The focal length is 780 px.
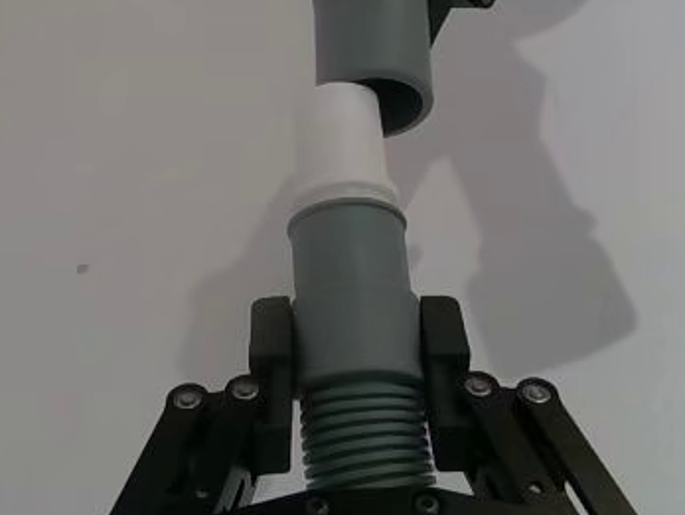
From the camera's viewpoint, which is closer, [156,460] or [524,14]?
[156,460]

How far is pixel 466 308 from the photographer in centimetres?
31.6

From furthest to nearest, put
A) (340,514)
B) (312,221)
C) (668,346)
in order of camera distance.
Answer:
(668,346), (312,221), (340,514)

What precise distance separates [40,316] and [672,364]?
258mm

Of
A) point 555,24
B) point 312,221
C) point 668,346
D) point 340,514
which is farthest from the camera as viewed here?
point 555,24

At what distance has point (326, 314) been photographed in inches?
6.55

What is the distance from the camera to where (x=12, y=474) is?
0.295 metres

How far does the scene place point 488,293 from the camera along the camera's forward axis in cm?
31.8

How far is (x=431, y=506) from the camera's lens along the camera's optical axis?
12.3 cm

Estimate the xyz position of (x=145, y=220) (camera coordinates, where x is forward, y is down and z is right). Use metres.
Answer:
(0.356, -0.017, -0.091)

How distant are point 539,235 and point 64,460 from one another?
0.694 feet

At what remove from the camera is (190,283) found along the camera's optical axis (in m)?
0.336

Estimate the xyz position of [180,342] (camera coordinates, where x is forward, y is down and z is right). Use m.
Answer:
(0.321, 0.035, -0.067)

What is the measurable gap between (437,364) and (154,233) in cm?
21.8

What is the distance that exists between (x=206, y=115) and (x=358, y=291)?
24.4cm

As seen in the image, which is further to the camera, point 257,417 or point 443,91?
point 443,91

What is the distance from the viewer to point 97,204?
1.194 ft

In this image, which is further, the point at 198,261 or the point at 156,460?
the point at 198,261

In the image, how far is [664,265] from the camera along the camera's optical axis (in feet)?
1.035

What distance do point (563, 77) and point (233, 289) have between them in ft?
0.614

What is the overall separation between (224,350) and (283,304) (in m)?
0.150

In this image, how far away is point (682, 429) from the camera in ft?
0.921

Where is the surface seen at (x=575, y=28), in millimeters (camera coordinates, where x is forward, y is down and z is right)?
(388, -115, 117)
